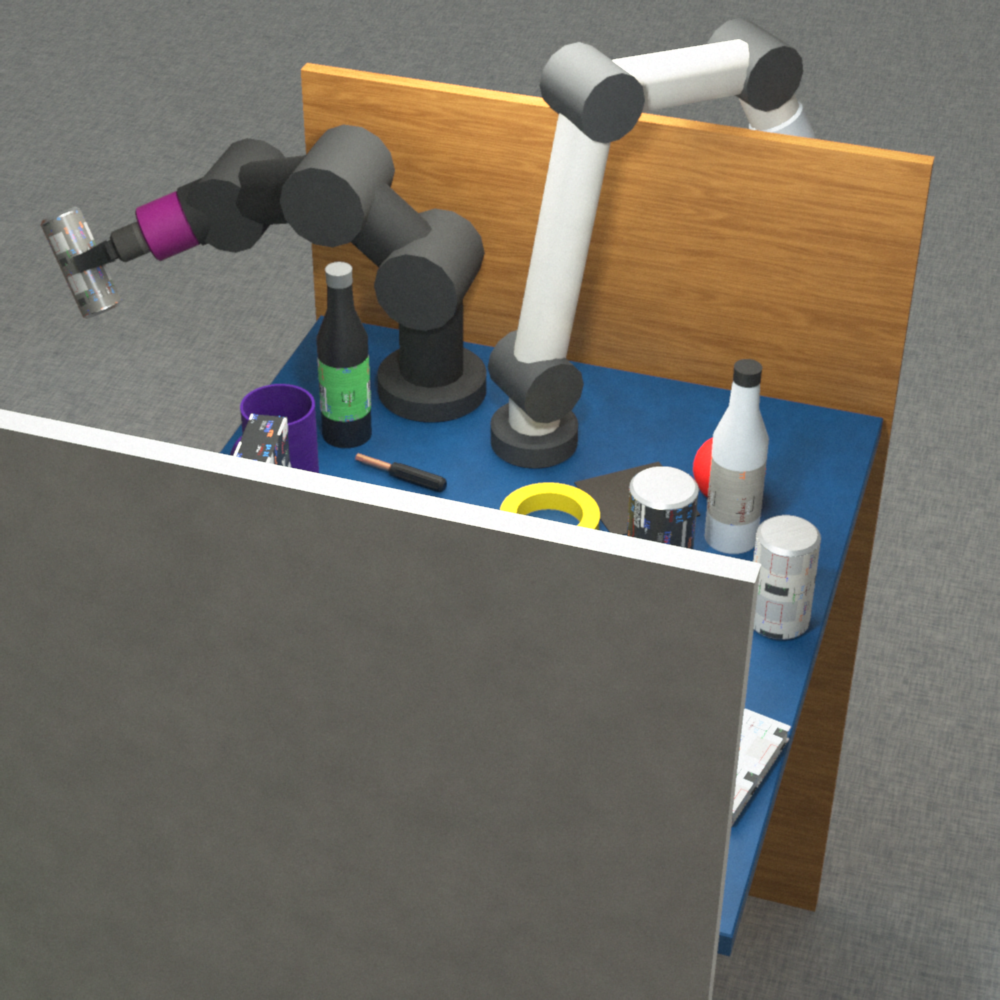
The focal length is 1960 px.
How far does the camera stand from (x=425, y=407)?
2373 mm

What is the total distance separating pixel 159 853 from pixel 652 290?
3.454 feet

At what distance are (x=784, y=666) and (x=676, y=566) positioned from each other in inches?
31.01

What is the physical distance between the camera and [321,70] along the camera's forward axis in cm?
238.1

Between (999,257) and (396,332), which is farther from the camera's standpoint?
(999,257)

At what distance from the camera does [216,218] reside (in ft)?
7.97

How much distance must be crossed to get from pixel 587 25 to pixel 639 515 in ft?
11.96

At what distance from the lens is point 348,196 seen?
7.339ft

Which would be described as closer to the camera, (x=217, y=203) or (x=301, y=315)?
(x=217, y=203)

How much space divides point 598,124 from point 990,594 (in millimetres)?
1769

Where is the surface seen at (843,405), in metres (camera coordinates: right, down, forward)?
(0.424, -0.117, 2.424)

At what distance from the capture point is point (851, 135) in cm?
497.8

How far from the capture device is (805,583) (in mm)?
2035

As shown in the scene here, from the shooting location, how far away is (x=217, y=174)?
240.5cm

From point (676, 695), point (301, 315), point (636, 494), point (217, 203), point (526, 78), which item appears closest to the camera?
point (676, 695)

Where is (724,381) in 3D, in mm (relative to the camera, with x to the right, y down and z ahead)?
(281, -148, 2457)

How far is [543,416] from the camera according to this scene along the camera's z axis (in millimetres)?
2278
